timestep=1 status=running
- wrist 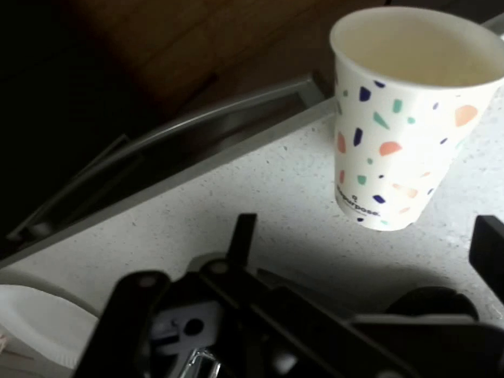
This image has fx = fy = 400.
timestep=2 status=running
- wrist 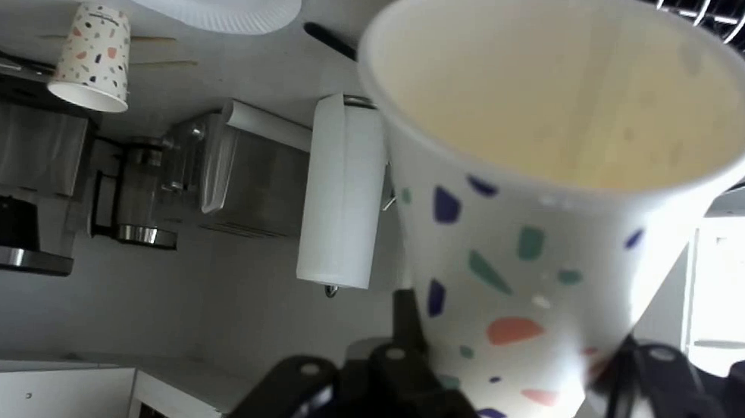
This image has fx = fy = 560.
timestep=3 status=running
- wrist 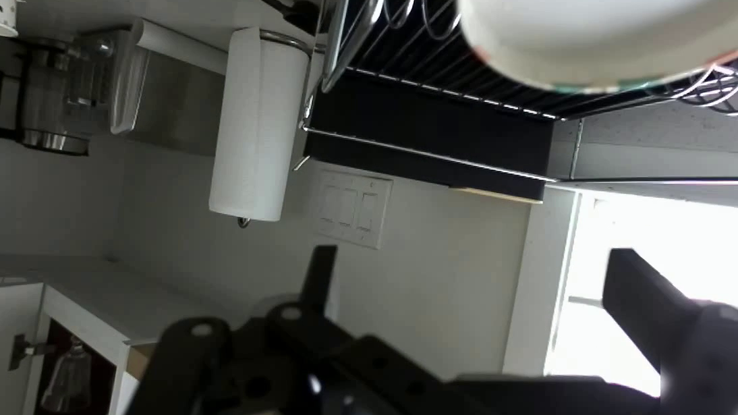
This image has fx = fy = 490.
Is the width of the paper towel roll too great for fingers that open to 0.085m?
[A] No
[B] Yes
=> B
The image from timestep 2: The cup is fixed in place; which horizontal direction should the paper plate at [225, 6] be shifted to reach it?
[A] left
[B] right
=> A
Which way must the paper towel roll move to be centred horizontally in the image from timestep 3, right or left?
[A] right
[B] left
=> A
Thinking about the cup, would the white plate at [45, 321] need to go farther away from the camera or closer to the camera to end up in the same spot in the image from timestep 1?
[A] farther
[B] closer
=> B
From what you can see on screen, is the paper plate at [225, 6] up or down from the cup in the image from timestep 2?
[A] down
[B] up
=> B
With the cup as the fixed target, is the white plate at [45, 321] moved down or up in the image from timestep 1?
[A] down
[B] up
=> B
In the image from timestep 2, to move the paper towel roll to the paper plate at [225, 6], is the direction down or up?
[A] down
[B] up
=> B
